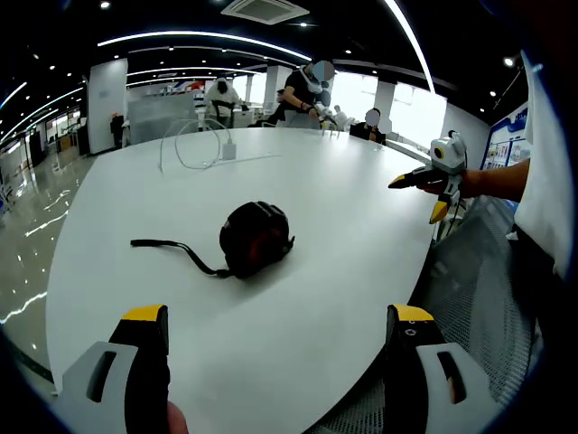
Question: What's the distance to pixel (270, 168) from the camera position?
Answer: 57.8 cm.

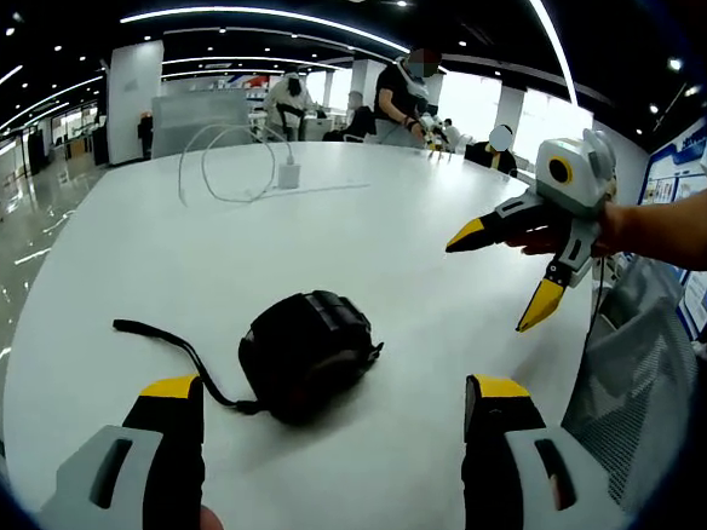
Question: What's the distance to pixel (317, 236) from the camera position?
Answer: 38.2 cm.

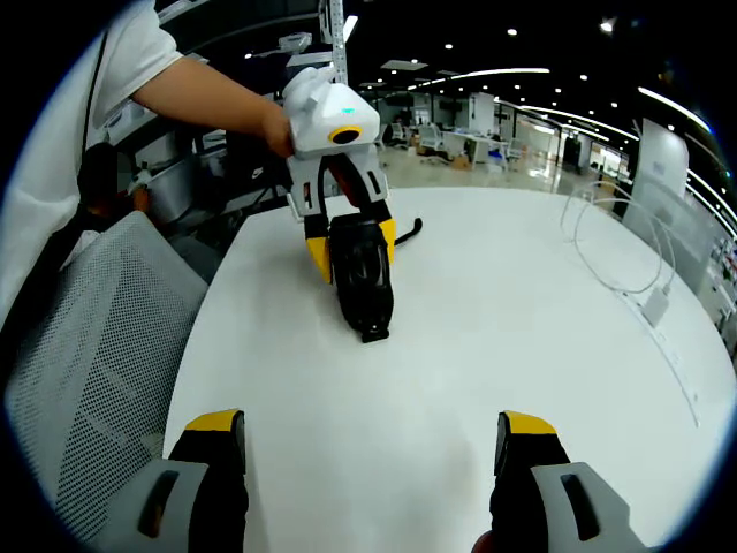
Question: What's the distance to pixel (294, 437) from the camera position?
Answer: 14.1 cm.

